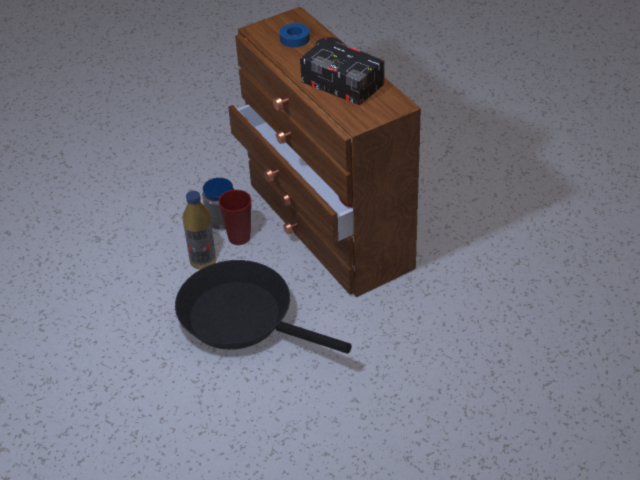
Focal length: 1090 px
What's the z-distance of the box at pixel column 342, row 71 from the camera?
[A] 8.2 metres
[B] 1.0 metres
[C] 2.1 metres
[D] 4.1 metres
C
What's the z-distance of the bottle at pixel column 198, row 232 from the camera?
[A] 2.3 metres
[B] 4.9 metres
A
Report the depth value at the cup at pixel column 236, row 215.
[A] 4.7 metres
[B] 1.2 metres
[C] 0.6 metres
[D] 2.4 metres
D
